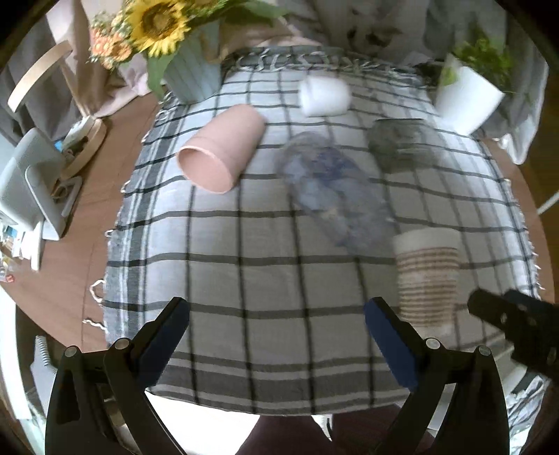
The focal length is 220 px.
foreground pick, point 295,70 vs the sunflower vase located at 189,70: sunflower vase located at 189,70
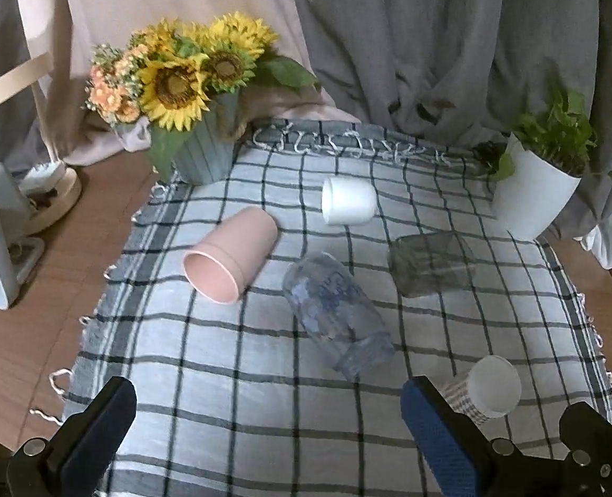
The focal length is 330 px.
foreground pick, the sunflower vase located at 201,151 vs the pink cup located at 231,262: pink cup
